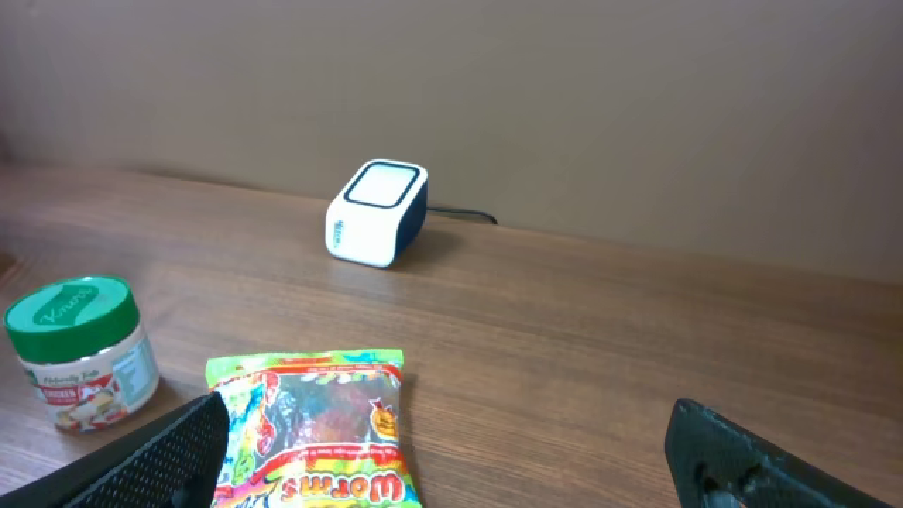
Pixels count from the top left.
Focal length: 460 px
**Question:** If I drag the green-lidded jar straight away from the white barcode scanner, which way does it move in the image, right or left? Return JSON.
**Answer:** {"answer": "left"}

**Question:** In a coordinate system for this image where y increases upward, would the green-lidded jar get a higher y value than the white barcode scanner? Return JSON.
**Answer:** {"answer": "no"}

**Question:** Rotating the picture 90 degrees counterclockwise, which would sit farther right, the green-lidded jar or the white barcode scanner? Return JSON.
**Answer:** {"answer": "the green-lidded jar"}

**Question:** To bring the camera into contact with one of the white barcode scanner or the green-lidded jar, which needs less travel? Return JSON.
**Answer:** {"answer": "the green-lidded jar"}

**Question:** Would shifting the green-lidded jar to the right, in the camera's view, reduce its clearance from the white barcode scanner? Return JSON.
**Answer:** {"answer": "yes"}

